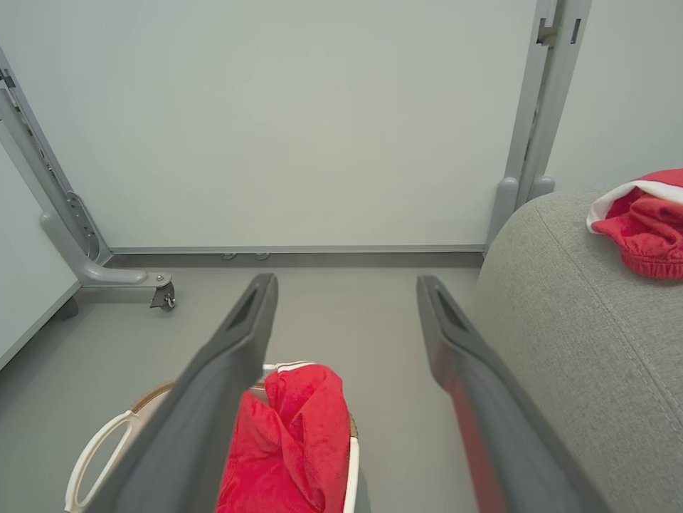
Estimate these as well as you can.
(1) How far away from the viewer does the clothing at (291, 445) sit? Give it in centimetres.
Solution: 38.7cm.
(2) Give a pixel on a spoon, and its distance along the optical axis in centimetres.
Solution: No spoon in view.
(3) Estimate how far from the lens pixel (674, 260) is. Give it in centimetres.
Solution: 25.8cm.
